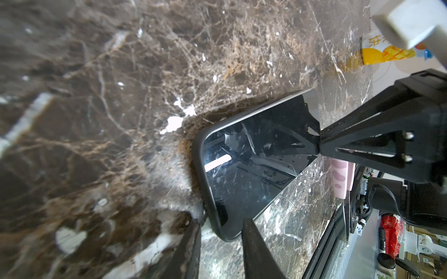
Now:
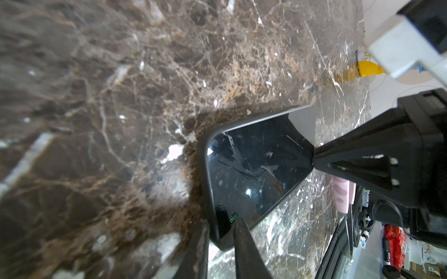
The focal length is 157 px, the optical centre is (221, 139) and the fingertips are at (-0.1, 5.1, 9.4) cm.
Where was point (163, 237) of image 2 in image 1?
[163, 206]
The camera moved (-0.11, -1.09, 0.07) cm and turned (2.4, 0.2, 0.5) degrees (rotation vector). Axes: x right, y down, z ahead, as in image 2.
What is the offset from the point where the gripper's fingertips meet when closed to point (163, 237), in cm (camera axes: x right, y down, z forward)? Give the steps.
Match in image 1: (163, 206)
Lens distortion: small
Corrected for the turn = (163, 206) rotated by (-2.4, -0.2, -0.5) degrees = (162, 215)
Parallax in y = 215 - 237 = -22 px
Pixels from centre = 215 - 139 = 76 px
Depth = (focal length × move down - pixels from centre × move ahead) / parallax = (157 × (-1.09) - 76 × 0.07) / (-22) = (-171.13 - 5.32) / (-22) = -176.45 / (-22) = 8.0 cm
Right of the camera ≈ -3.0 cm
Down from the camera ≈ 4.7 cm
From the fingertips = (right, down, depth) - fingertips = (-3.0, 4.7, 8.0) - (-0.1, 5.1, 9.4) = (-2.9, -0.4, -1.4) cm
Is that point where the fingertips would close? maybe
